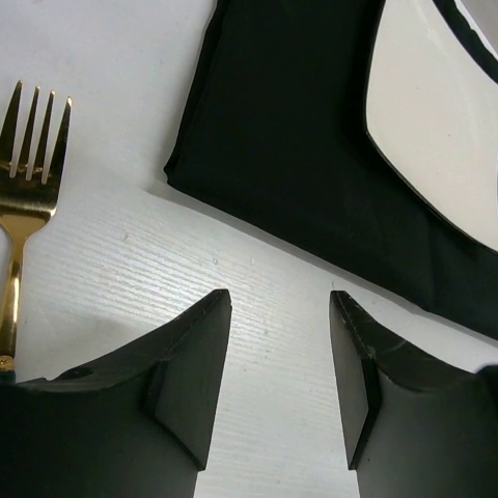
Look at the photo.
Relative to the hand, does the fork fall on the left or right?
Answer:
left
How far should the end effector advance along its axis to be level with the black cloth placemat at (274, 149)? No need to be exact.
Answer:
11 centimeters
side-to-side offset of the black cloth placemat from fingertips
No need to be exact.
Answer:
1 centimeter left
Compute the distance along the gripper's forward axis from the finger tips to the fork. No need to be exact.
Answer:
4 centimeters
